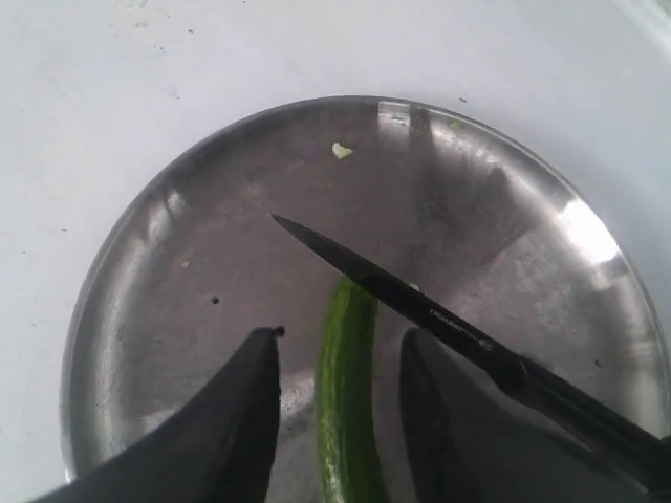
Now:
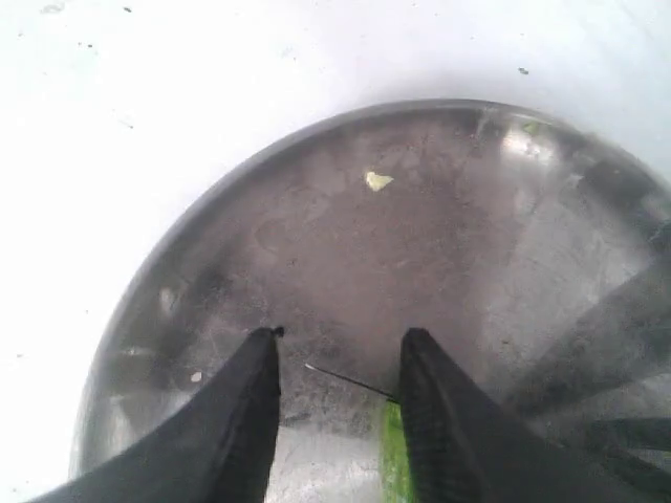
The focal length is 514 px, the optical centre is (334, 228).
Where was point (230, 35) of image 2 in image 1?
[248, 53]
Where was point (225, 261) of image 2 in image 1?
[218, 187]
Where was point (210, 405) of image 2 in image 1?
on the gripper
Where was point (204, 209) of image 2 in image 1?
[209, 149]
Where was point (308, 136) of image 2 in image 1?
[293, 112]
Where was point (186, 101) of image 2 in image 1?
[209, 88]
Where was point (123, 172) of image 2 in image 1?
[154, 127]
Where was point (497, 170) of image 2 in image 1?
[433, 155]
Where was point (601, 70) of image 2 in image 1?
[521, 105]
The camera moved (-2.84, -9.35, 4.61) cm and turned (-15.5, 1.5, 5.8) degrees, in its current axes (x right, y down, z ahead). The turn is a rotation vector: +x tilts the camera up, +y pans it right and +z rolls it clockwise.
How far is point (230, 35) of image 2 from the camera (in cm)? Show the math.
Match in image 1: (248, 53)
Lens distortion: small
With the camera's turn undone = (248, 53) rotated by (15.5, -1.5, -5.8) degrees = (193, -111)
Disparity in y = -111 − 35 = -146 px
Pixels from centre = -111 − 228 = -339 px
Depth = (focal length × move down − pixels from centre × move ahead) ÷ disparity = (514 × (-9.35) − (-339) × 4.61) ÷ (-146) = (-4805.9 − (-1562.79)) ÷ (-146) = -3243.11 ÷ (-146) = 22.2 cm
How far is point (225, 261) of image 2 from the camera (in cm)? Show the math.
Match in image 1: (218, 187)
Lens distortion: small
With the camera's turn undone = (218, 187) rotated by (15.5, -1.5, -5.8) degrees = (185, 54)
Disparity in y = 54 − 261 = -207 px
Pixels from centre = 54 − 228 = -174 px
Depth = (focal length × move down − pixels from centre × move ahead) ÷ disparity = (514 × (-9.35) − (-174) × 4.61) ÷ (-207) = (-4805.9 − (-802.14)) ÷ (-207) = -4003.76 ÷ (-207) = 19.3 cm
